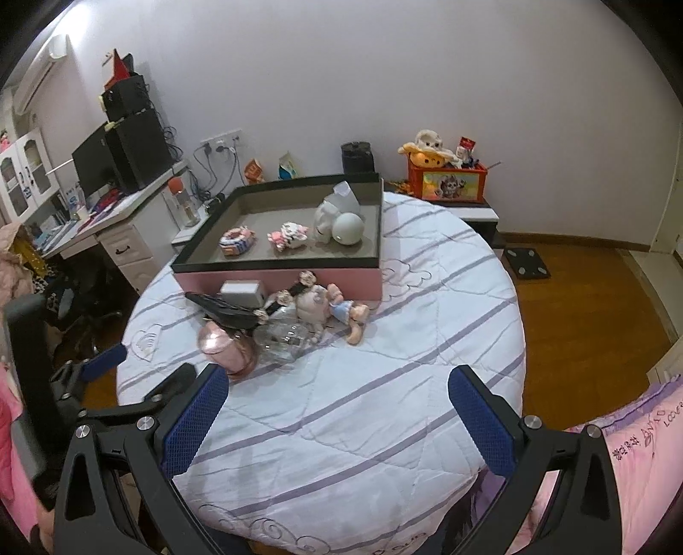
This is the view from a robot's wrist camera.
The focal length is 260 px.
Depth order question: does the pink round tin at x=226, y=348 come after the doll at x=337, y=310 going away from the camera? True or false?
False

Of the pink box at x=337, y=280 and the orange toy box at x=446, y=182, which sits deeper in the scene?
orange toy box

What's the camera-distance offset of point x=344, y=305 beyond point x=412, y=416? (in centimetres)
6.1

Estimate depth: point x=452, y=241. (in centimetres)
34.4

